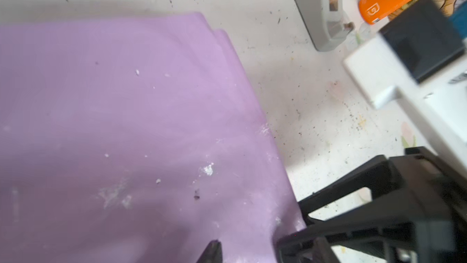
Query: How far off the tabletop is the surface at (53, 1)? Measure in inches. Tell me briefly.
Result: It's 0.0 in up.
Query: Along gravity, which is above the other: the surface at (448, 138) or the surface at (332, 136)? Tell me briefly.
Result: It's the surface at (448, 138).
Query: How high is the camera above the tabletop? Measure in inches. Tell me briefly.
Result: The camera is at 7.8 in.
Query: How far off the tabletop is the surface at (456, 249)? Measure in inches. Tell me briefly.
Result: Its height is 6.1 in.
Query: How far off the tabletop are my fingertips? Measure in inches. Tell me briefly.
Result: The tips are 4.4 in up.
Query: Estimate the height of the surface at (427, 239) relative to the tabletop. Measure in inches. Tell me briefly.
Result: Its height is 5.9 in.
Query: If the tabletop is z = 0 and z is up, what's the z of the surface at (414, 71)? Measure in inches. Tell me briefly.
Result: It's 6.3 in up.
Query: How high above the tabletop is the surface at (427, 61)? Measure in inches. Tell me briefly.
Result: Its height is 6.5 in.
